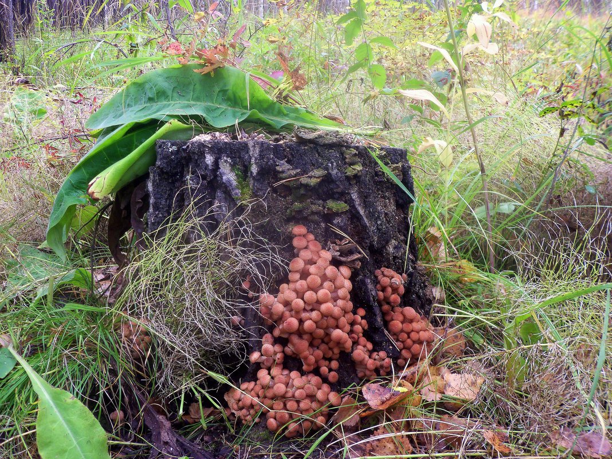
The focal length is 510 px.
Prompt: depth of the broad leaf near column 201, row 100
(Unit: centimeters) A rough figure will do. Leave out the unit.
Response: 73

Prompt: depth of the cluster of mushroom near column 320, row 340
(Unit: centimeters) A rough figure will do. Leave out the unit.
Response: 63

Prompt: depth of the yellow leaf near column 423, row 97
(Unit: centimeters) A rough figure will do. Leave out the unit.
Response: 74

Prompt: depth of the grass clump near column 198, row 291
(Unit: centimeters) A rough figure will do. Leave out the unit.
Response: 64

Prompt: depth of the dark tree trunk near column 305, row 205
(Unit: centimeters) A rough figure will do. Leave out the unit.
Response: 65

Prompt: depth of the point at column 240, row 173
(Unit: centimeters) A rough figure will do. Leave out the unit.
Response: 64

